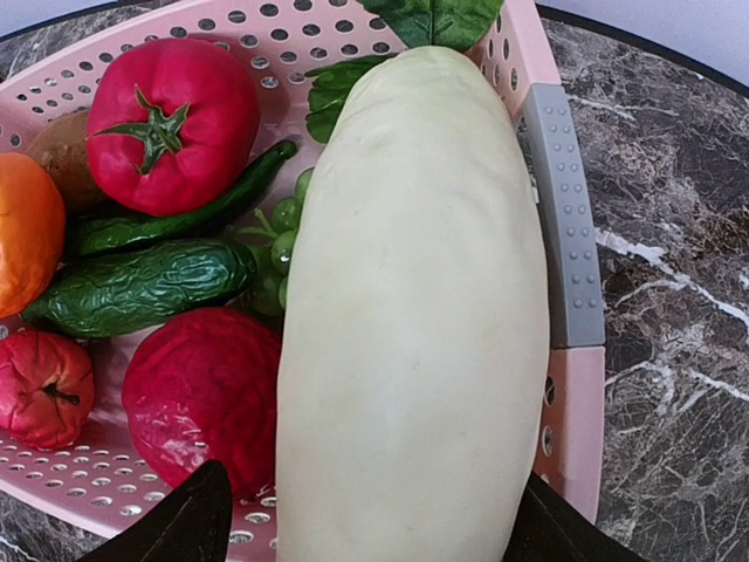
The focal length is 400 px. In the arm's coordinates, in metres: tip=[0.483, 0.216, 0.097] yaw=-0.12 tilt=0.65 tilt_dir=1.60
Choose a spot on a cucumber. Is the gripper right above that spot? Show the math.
Cucumber: at (110, 295)
Spot straight below the gripper: (365, 485)
Error right in the picture ~ -0.113 m
Error up in the picture ~ 0.056 m
Picture right, in the arm's axes = (cos(yaw), sin(yaw)) = (cos(-0.12), sin(-0.12)) = (0.993, -0.120)
Picture up, in the arm's axes = (-sin(yaw), cos(yaw)) = (0.120, 0.993)
Move = error right * picture right + error up * picture up = -0.113 * (0.993, -0.120) + 0.056 * (0.120, 0.993) = (-0.105, 0.069) m
New position = tip + move = (0.483, 0.216) + (-0.105, 0.069) = (0.378, 0.285) m
Length of the move = sqrt((-0.105)**2 + 0.069**2) = 0.126 m
Lined up (within 0.02 m)? 0.126 >= 0.02, so no
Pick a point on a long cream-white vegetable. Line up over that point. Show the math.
Long cream-white vegetable: at (414, 360)
Spot straight below the gripper: (365, 485)
Error right in the picture ~ 0.012 m
Error up in the picture ~ 0.033 m
Picture right, in the arm's axes = (cos(yaw), sin(yaw)) = (cos(-0.12), sin(-0.12)) = (0.993, -0.120)
Picture up, in the arm's axes = (-sin(yaw), cos(yaw)) = (0.120, 0.993)
Move = error right * picture right + error up * picture up = 0.012 * (0.993, -0.120) + 0.033 * (0.120, 0.993) = (0.016, 0.031) m
New position = tip + move = (0.483, 0.216) + (0.016, 0.031) = (0.499, 0.247) m
Length of the move = sqrt(0.016**2 + 0.031**2) = 0.035 m
Lined up already (within 0.02 m)? 0.035 >= 0.02, so no
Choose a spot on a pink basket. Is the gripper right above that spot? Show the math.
Pink basket: at (95, 485)
Spot straight below the gripper: (365, 485)
Error right in the picture ~ -0.115 m
Error up in the picture ~ -0.025 m
Picture right, in the arm's axes = (cos(yaw), sin(yaw)) = (cos(-0.12), sin(-0.12)) = (0.993, -0.120)
Picture up, in the arm's axes = (-sin(yaw), cos(yaw)) = (0.120, 0.993)
Move = error right * picture right + error up * picture up = -0.115 * (0.993, -0.120) + (-0.025) * (0.120, 0.993) = (-0.117, -0.011) m
New position = tip + move = (0.483, 0.216) + (-0.117, -0.011) = (0.366, 0.205) m
Length of the move = sqrt((-0.117)**2 + (-0.011)**2) = 0.118 m
Lined up (within 0.02 m)? 0.118 >= 0.02, so no
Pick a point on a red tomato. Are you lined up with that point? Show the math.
Red tomato: at (176, 110)
Spot straight below the gripper: (365, 485)
Error right in the picture ~ -0.071 m
Error up in the picture ~ 0.121 m
Picture right, in the arm's axes = (cos(yaw), sin(yaw)) = (cos(-0.12), sin(-0.12)) = (0.993, -0.120)
Picture up, in the arm's axes = (-sin(yaw), cos(yaw)) = (0.120, 0.993)
Move = error right * picture right + error up * picture up = -0.071 * (0.993, -0.120) + 0.121 * (0.120, 0.993) = (-0.056, 0.129) m
New position = tip + move = (0.483, 0.216) + (-0.056, 0.129) = (0.427, 0.345) m
Length of the move = sqrt((-0.056)**2 + 0.129**2) = 0.141 m
Lined up (within 0.02 m)? 0.141 >= 0.02, so no
